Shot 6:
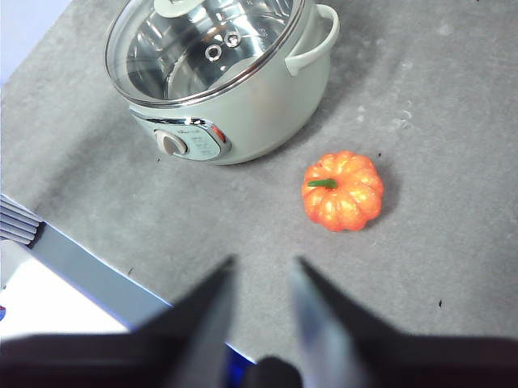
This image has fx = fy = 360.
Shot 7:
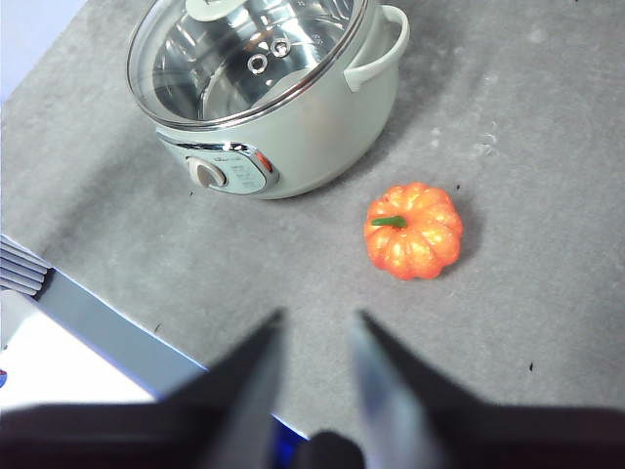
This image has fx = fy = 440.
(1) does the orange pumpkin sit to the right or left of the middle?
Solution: Right.
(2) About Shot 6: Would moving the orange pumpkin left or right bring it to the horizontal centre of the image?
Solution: Left.
